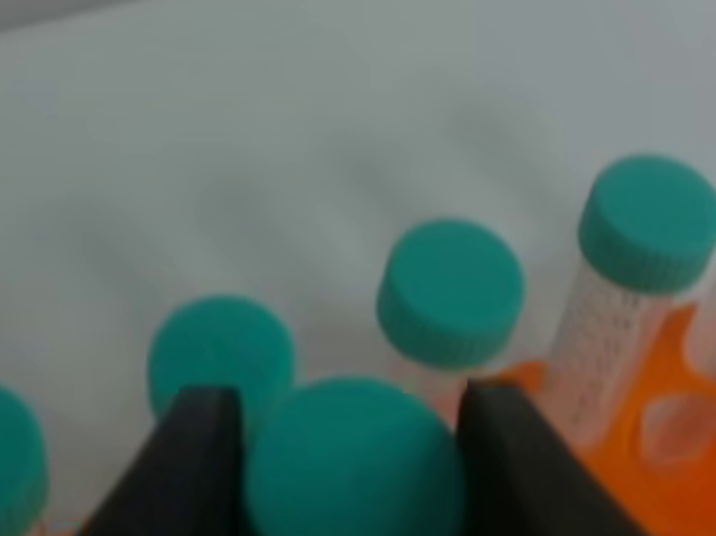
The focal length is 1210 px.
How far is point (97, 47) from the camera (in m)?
0.379
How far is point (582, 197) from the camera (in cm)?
34.4
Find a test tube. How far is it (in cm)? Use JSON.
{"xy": [452, 294], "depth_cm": 17.9}
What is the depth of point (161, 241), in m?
0.325
